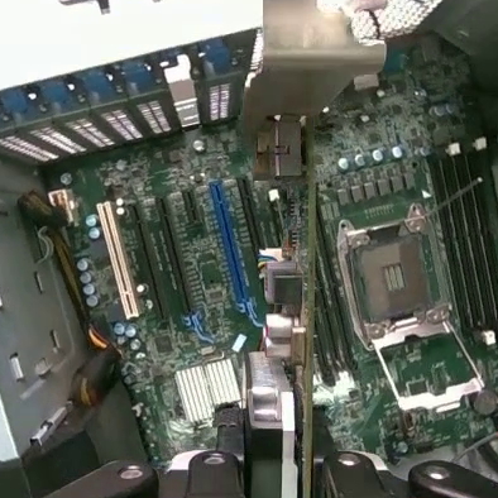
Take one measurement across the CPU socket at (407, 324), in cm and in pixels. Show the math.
Actual span ~ 13.7 cm
Endpoints: (374, 227), (437, 410)
Span in the image = sqrt((437 - 374)**2 + (410 - 227)**2) = 194 px
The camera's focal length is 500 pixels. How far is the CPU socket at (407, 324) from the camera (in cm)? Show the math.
Distance from the camera = focal length * actual span / span in the image = 500 * 13.7 / 194 = 35.3 cm
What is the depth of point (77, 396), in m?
0.31
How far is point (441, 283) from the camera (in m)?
0.38
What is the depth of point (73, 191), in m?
0.36
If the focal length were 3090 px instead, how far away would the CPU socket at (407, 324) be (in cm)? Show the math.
Distance from the camera = focal length * actual span / span in the image = 3090 * 13.7 / 194 = 218.2 cm
